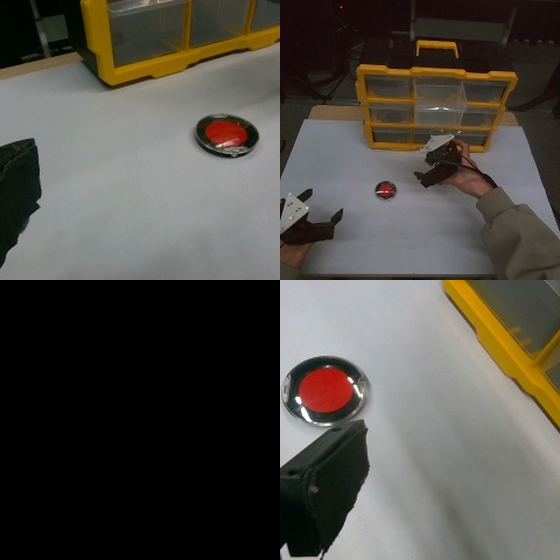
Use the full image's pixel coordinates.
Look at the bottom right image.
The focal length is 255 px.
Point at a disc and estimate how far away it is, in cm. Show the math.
Pixel: (325, 390)
Endpoints: (282, 390), (365, 390)
Size in pixels = 365 - 282 = 83 px
Real size ≈ 6.2 cm
Distance from the camera = focal length * real size / size in pixels = 255 * 6.2 / 83 = 19.0 cm
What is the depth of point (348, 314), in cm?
24.1
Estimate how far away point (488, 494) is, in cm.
19.9
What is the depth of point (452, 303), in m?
0.272
